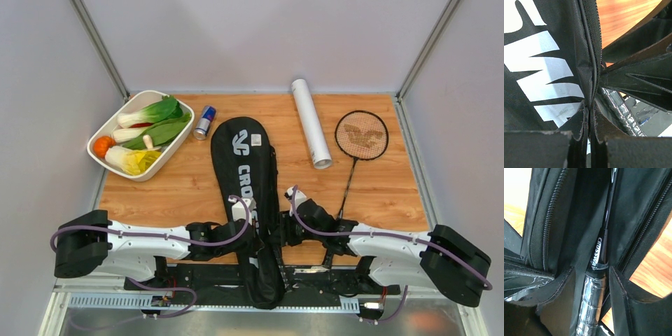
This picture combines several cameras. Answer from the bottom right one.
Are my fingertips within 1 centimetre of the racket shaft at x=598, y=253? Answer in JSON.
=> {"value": false}
